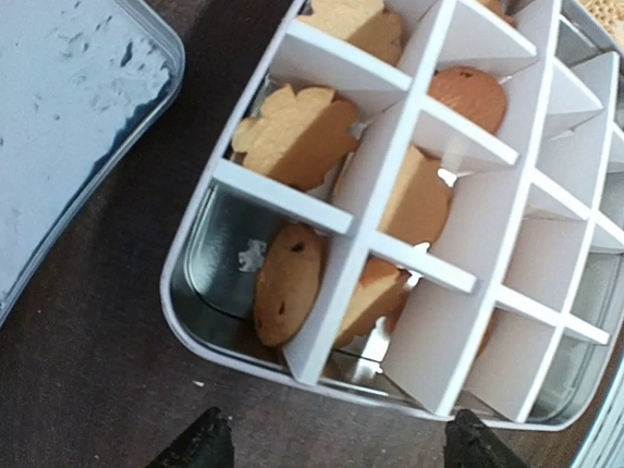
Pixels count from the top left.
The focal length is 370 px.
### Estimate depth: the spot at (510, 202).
106 mm

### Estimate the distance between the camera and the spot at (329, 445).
157 mm

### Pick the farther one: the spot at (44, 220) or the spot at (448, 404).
The spot at (44, 220)

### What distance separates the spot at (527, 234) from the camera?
150 mm

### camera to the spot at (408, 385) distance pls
117 mm

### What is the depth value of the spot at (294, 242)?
115 mm

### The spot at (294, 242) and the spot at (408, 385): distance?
63 mm

